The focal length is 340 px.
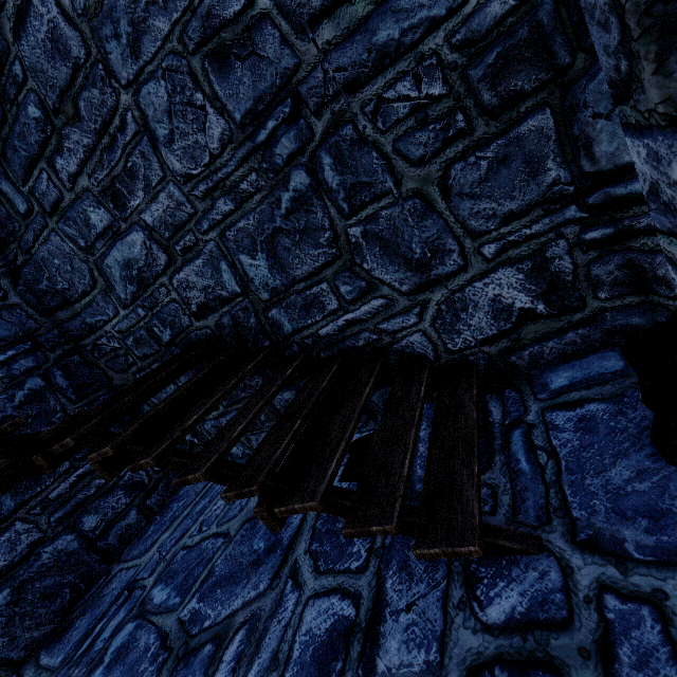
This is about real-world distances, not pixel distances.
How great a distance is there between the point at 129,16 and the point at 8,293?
3658mm

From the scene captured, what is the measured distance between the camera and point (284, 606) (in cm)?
220

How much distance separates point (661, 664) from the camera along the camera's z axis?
1135mm

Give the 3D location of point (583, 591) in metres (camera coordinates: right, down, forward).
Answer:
(1.02, 1.06, 1.41)

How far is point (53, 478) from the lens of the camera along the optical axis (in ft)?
13.3

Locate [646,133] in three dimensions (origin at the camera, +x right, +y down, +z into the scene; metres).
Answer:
(0.92, -0.61, 1.01)

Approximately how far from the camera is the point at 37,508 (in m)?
3.85

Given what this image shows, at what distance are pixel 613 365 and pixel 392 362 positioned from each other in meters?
1.66

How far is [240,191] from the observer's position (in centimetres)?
301

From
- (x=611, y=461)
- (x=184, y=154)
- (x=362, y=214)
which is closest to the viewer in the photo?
(x=611, y=461)

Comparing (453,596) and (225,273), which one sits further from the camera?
(225,273)

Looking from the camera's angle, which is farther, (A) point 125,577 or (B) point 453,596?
(A) point 125,577

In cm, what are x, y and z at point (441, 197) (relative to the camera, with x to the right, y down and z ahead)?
(76, -104, 250)

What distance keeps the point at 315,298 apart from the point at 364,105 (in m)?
1.58

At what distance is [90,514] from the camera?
4195 mm

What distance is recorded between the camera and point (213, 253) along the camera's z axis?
134 inches

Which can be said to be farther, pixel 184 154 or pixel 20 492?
pixel 20 492

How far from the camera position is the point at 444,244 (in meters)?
2.64

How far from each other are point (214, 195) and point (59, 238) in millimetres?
2365

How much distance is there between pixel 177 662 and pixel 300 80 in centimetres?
416

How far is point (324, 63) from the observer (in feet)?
7.80

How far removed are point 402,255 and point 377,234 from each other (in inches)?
10.7

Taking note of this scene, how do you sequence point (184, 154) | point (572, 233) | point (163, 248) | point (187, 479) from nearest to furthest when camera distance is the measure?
point (187, 479) → point (572, 233) → point (184, 154) → point (163, 248)
